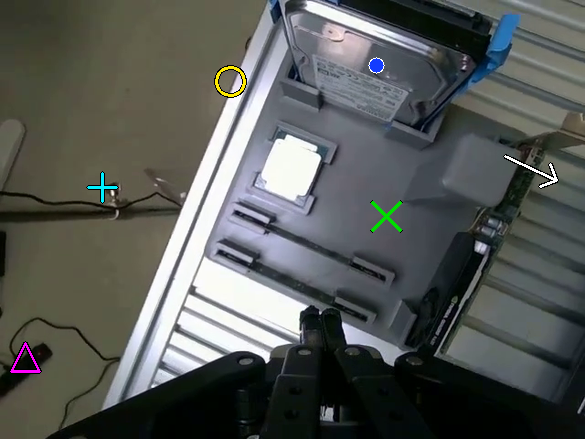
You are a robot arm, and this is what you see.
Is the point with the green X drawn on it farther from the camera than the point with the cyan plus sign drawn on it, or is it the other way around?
point with the cyan plus sign drawn on it
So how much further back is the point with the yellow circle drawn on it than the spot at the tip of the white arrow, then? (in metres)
0.884
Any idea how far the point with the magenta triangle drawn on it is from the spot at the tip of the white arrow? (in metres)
1.587
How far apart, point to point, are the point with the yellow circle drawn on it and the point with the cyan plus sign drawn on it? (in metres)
0.575
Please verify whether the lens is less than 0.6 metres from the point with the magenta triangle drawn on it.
No.
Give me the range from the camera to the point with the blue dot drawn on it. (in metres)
0.191
